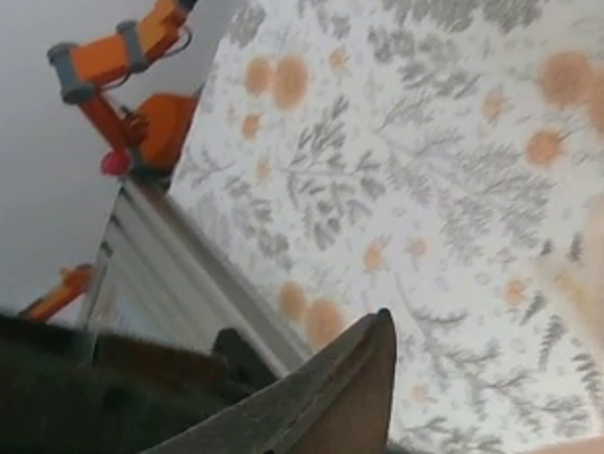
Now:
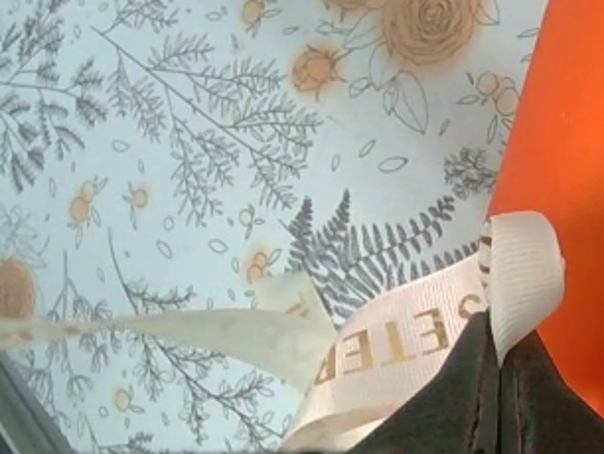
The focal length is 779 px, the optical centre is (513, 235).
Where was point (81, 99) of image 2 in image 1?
[365, 180]
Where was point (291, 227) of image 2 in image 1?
[538, 262]
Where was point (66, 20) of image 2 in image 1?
[346, 123]
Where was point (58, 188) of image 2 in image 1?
[353, 245]
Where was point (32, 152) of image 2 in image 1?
[330, 221]
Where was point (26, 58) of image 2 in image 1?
[318, 152]
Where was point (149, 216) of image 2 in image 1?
[426, 261]
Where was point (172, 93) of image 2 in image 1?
[435, 171]
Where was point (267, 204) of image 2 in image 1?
[517, 246]
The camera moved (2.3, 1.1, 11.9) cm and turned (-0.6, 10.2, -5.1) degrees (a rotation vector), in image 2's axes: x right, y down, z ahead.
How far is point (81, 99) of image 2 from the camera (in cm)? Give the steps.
Match in image 1: (365, 180)
Lens distortion: small
With the camera's turn undone = (365, 180) rotated by (0.6, -10.2, 5.1) degrees = (221, 149)
Parallax in x = 221 - 81 = 140 px
Pixels from centre = 221 - 513 = -292 px
Depth = (focal length * move right - pixels from centre * move ahead) / parallax = (779 * 2.3 - (-292) * 11.9) / 140 = (1791.7 - (-3474.8)) / 140 = 5266.5 / 140 = 37.6 cm
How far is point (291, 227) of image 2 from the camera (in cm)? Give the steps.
Match in image 1: (538, 262)
Lens distortion: small
With the camera's turn undone = (538, 262) rotated by (0.6, -10.2, 5.1) degrees = (397, 250)
Parallax in x = 397 - 291 = 106 px
Pixels from centre = 397 - 513 = -116 px
Depth = (focal length * move right - pixels from centre * move ahead) / parallax = (779 * 2.3 - (-116) * 11.9) / 106 = (1791.7 - (-1380.4)) / 106 = 3172.1 / 106 = 29.9 cm
